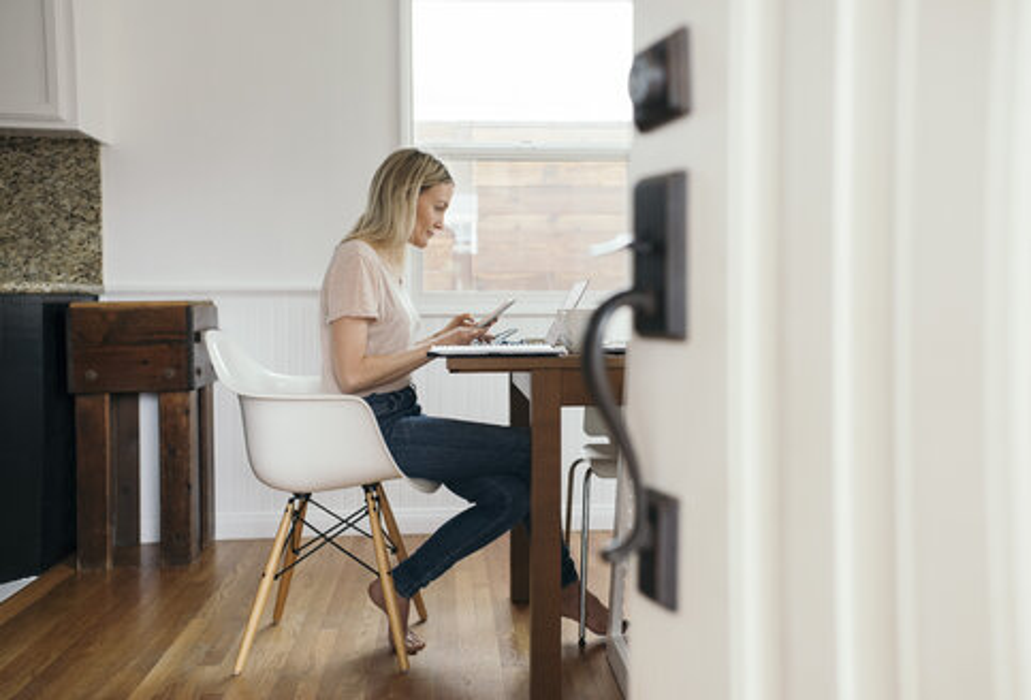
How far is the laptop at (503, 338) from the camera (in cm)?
207.2
